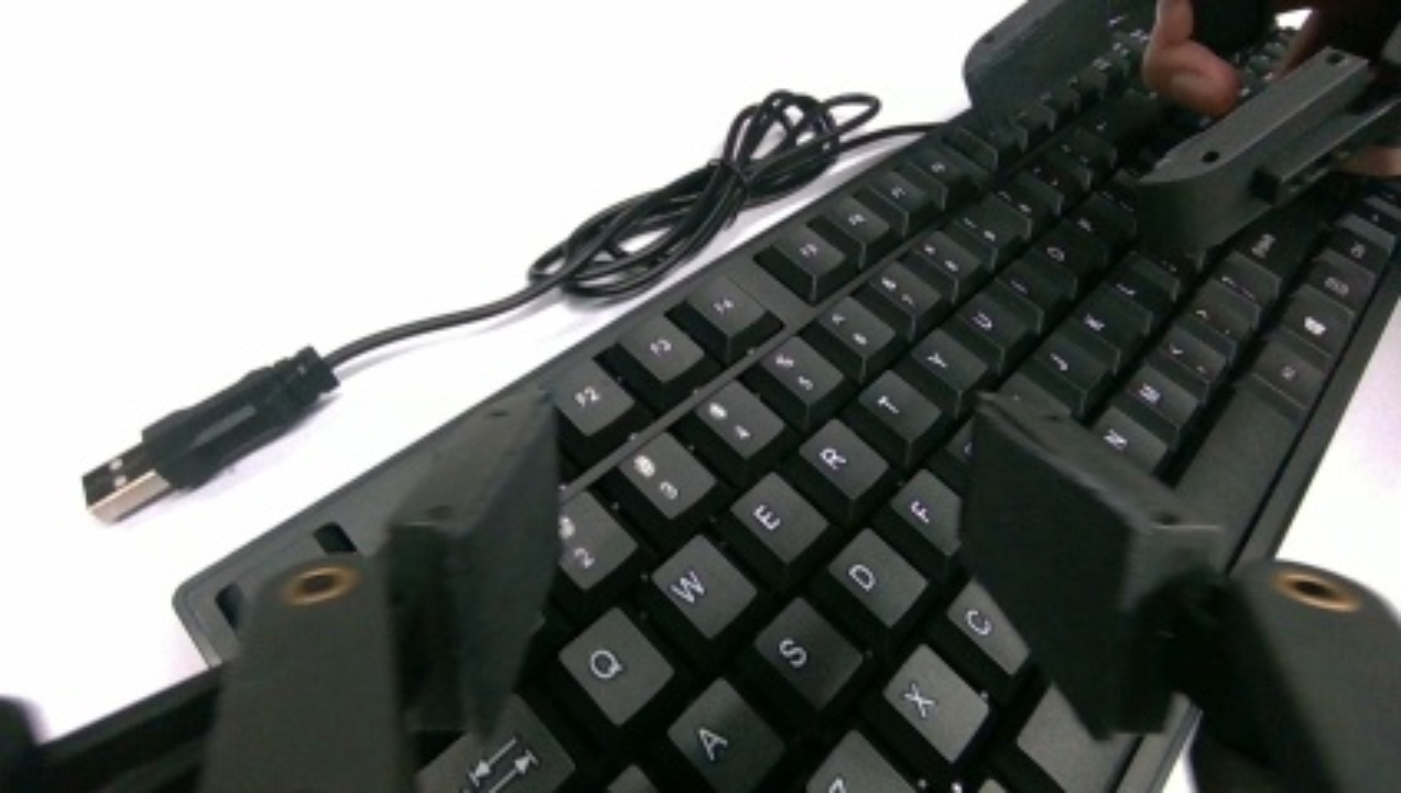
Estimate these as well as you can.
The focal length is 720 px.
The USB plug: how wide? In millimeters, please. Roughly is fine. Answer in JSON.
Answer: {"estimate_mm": 12}
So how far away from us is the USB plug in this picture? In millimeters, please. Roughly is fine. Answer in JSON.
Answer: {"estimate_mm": 135}
